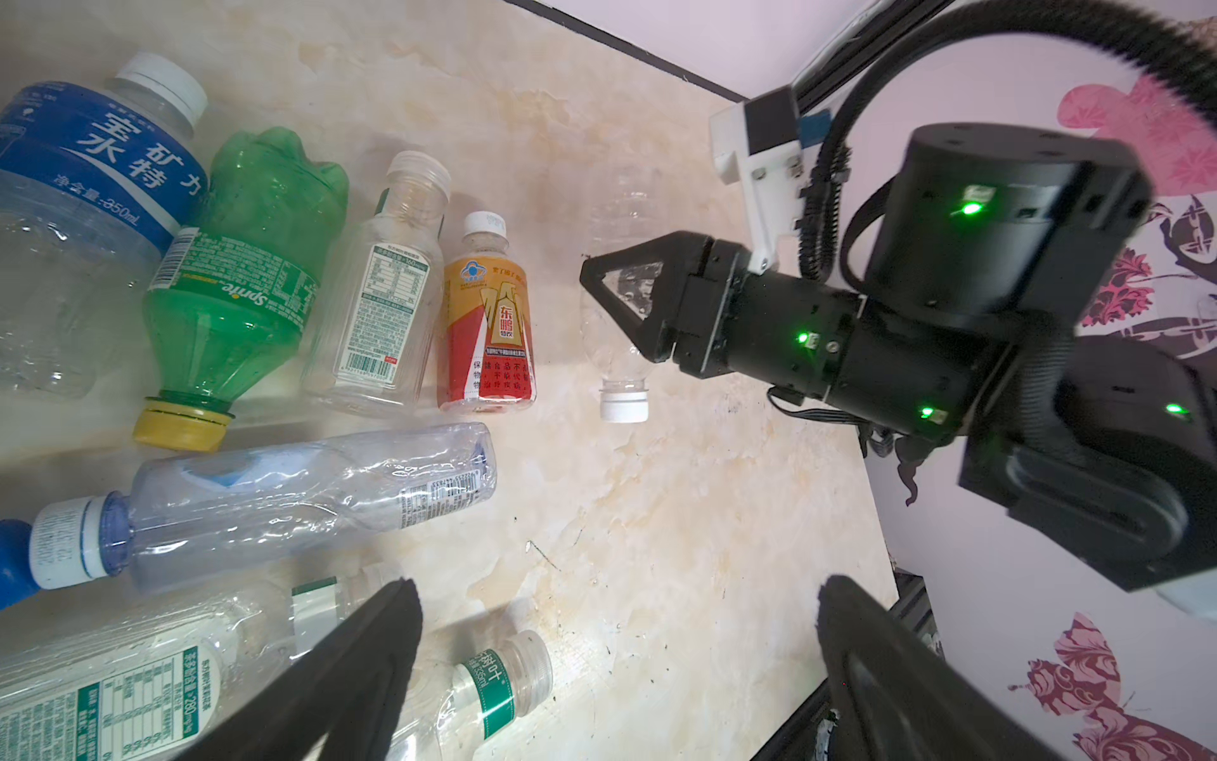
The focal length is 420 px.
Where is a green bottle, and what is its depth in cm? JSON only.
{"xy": [238, 276], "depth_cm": 20.0}
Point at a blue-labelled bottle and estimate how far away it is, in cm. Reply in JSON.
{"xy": [213, 513], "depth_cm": 19.0}
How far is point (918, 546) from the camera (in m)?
0.64
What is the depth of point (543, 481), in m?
0.33
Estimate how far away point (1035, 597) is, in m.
0.54
